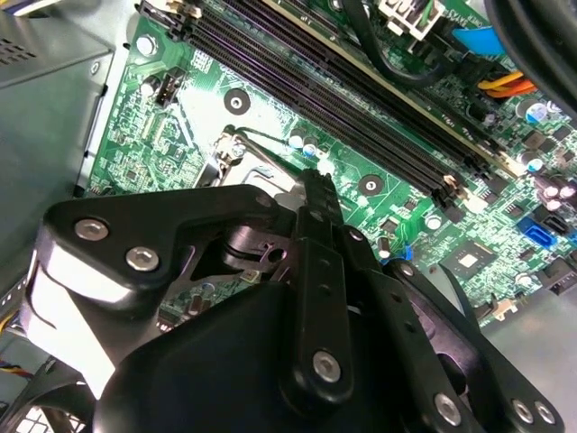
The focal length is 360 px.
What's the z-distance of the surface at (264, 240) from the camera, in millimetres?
112 mm.
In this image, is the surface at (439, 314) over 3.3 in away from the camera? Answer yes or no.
Yes.
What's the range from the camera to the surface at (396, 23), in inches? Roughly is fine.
5 in.
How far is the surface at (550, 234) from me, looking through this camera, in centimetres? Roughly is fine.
17 cm.
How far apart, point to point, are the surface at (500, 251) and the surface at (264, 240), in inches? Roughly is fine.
6 in.
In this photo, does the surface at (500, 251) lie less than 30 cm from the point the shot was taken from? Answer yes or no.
Yes.
